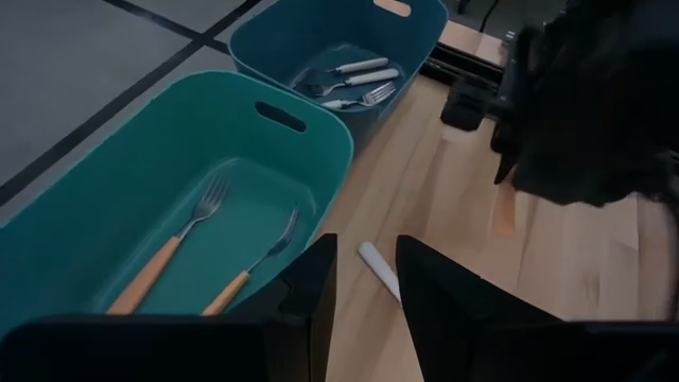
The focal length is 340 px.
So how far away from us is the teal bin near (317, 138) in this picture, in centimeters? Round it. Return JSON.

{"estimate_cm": 35}

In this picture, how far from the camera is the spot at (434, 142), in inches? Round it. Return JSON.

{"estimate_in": 19}

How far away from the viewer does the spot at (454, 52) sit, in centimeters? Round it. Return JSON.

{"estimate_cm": 57}

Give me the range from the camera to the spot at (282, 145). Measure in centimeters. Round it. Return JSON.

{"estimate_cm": 38}

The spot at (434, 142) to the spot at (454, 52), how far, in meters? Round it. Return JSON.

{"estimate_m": 0.20}

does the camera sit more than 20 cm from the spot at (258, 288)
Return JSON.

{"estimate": true}

